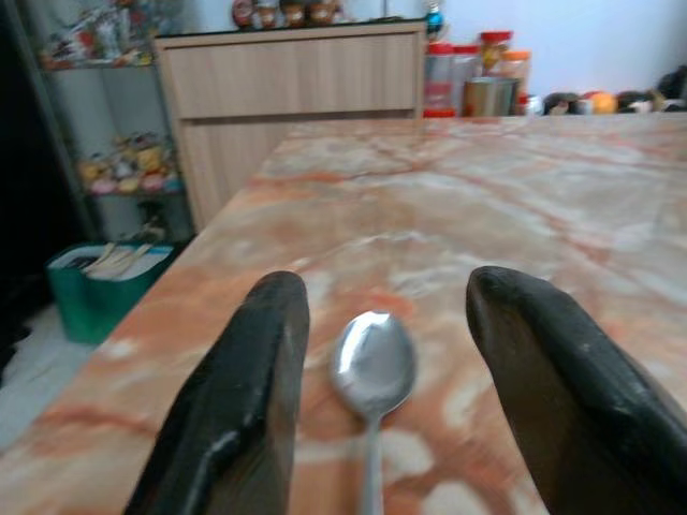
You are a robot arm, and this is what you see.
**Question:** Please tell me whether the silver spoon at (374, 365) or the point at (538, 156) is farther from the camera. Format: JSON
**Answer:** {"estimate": "point at (538, 156)"}

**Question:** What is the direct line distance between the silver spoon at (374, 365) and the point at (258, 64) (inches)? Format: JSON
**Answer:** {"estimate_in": 35.4}

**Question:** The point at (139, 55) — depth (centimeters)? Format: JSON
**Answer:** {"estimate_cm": 124.9}

